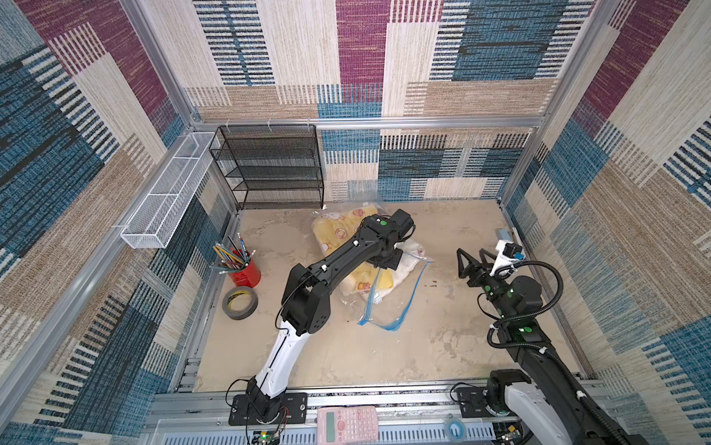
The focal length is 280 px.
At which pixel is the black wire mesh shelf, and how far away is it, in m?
(261, 164), 1.107 m
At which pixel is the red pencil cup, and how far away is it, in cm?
(252, 276), 97.5 cm
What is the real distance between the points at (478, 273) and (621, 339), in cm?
41.6
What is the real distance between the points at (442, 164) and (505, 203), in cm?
36.6
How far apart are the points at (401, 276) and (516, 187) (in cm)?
64.7
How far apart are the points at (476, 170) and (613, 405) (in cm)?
84.0
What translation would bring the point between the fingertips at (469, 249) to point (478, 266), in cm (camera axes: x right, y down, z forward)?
-1.4, 3.5, -9.1
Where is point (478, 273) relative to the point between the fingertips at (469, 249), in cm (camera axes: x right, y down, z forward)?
-1.5, 5.2, -9.4
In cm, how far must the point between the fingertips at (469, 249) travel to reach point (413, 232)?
16.5
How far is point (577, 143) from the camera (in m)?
0.837
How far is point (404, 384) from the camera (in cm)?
80.8
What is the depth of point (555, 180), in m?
0.937
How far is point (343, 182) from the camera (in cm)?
118.5
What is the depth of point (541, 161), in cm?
100.7
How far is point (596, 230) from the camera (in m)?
0.781
